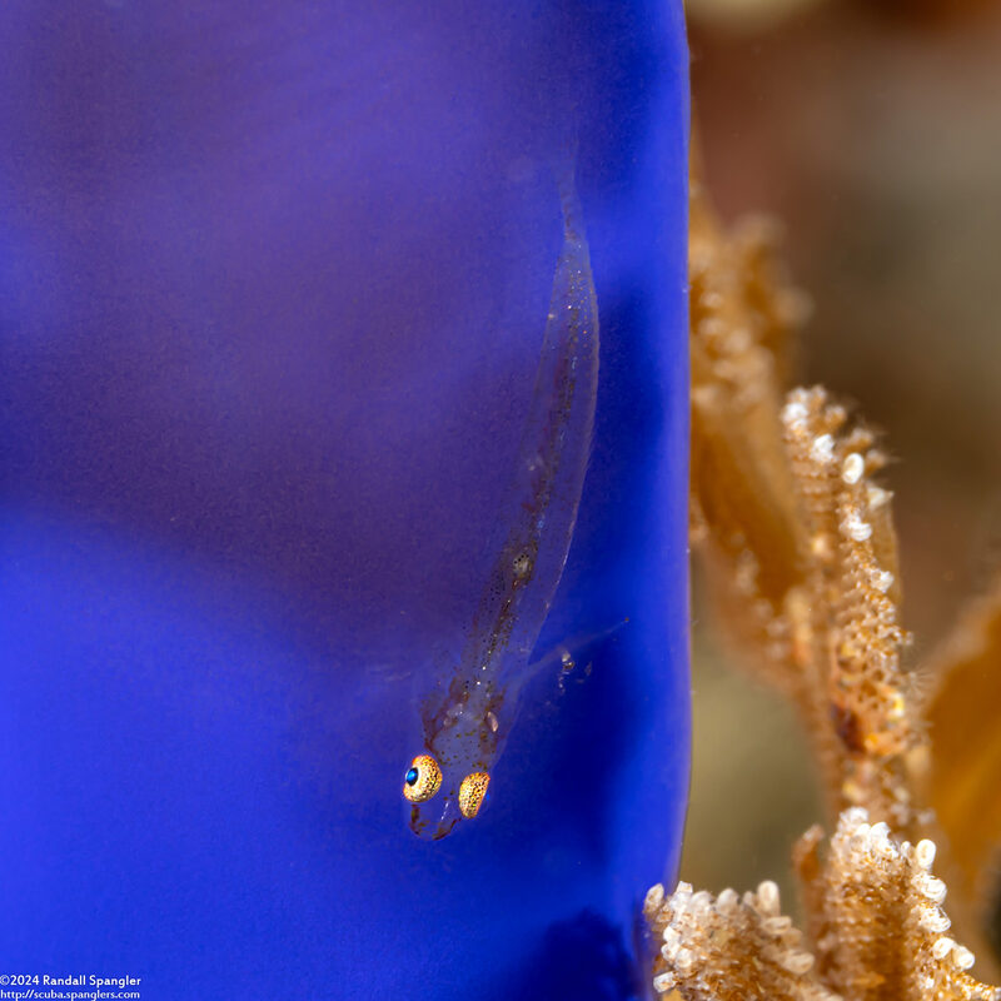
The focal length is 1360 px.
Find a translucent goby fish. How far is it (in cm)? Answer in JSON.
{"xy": [518, 557], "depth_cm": 5.0}
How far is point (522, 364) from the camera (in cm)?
4.9
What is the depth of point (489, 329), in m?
0.049
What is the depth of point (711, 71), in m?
0.073
